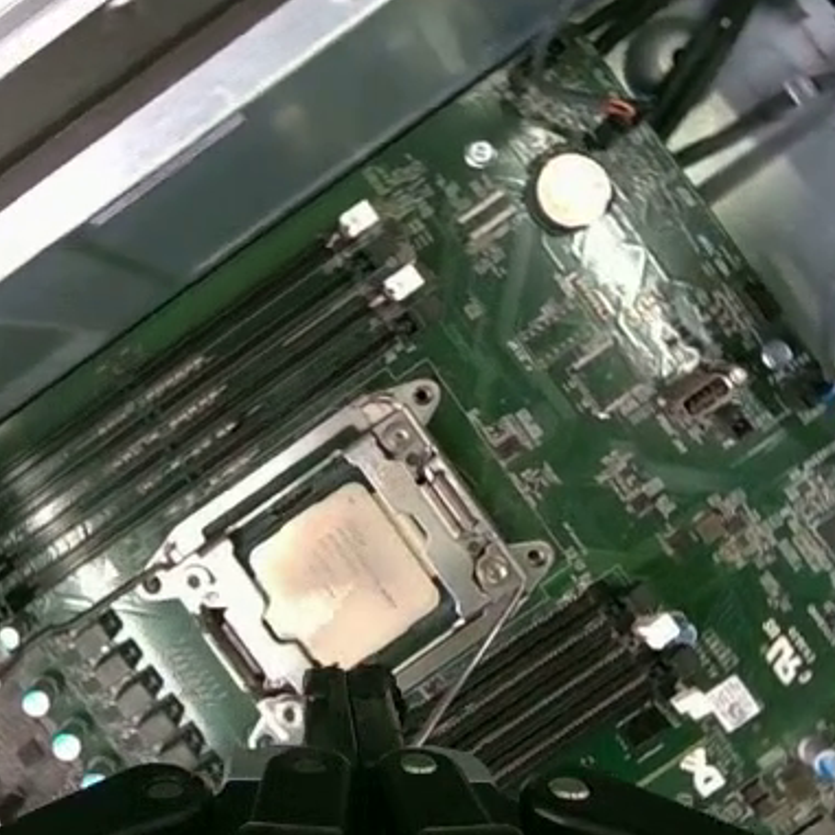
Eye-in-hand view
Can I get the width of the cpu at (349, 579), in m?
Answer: 0.044 m
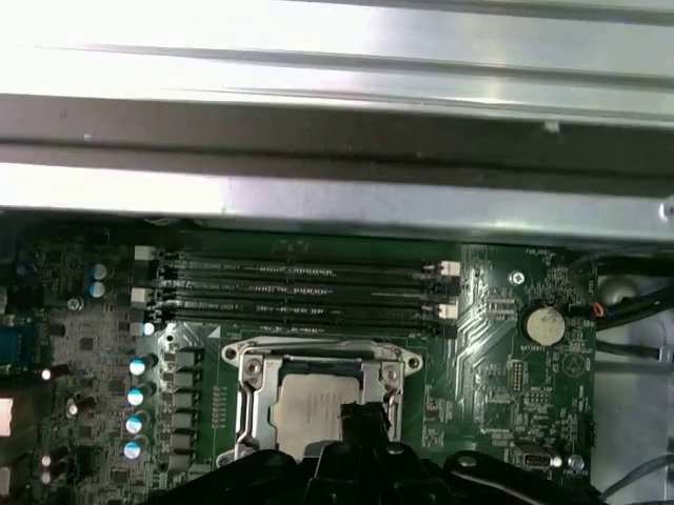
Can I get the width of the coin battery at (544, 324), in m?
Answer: 0.023 m
